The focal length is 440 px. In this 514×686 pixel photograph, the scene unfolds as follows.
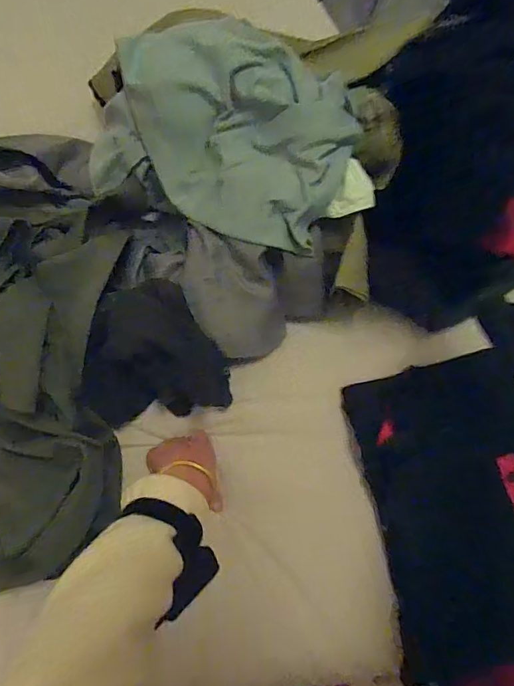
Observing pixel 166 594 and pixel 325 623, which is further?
pixel 325 623

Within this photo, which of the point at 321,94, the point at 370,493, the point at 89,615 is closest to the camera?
the point at 89,615

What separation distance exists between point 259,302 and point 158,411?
0.622 ft

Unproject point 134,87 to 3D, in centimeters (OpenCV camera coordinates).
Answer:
(-14.5, -30.3, 50.4)

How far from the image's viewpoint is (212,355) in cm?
51.3

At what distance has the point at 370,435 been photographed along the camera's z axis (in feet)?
1.85

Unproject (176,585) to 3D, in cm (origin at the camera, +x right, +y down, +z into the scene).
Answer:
(-7.0, 21.1, 38.7)

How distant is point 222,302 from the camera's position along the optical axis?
0.51m

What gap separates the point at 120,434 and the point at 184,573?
0.649 feet

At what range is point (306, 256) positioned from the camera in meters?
0.51

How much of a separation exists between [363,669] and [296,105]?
0.62m

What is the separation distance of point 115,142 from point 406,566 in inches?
24.98

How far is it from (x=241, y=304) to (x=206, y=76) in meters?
0.26

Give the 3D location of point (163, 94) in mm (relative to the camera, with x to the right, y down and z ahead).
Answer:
(-109, -291, 499)

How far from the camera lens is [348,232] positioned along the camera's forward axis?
50.8cm

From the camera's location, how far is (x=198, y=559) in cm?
41.5

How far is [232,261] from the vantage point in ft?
1.66

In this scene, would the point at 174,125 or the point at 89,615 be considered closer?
the point at 89,615

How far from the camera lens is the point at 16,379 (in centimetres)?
46.9

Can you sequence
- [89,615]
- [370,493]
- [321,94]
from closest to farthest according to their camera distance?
[89,615] → [321,94] → [370,493]

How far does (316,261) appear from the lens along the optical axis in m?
0.51

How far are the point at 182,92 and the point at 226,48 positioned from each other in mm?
68

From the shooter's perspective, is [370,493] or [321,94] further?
[370,493]
